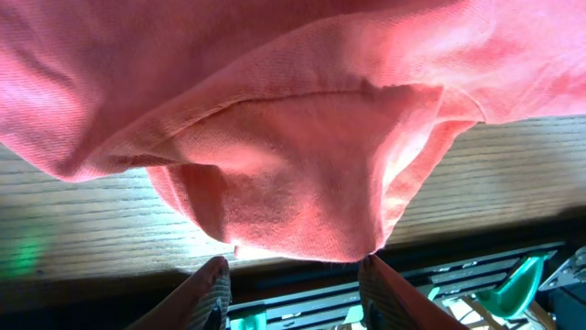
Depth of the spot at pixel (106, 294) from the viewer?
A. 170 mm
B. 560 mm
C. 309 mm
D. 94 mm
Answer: A
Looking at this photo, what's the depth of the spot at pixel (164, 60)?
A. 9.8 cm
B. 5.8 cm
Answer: A
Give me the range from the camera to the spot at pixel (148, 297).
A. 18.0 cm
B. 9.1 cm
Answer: A
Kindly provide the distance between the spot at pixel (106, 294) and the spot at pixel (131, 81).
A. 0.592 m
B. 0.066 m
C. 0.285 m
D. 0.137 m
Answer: D
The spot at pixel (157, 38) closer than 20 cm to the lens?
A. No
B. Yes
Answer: B
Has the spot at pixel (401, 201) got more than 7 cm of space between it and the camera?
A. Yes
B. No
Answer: A
